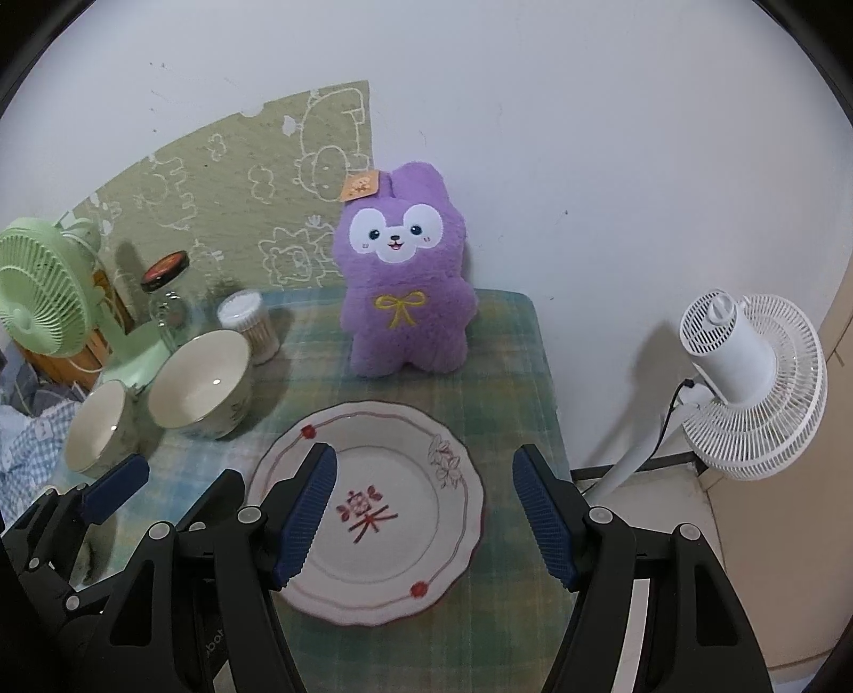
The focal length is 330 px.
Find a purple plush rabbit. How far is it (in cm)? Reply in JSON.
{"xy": [404, 277], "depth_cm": 28.5}
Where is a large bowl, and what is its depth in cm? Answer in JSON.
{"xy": [199, 384], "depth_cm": 29.3}
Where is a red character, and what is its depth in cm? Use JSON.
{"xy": [381, 512], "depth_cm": 23.0}
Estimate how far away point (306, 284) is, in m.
0.437
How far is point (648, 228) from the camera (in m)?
0.343
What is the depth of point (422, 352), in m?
0.307
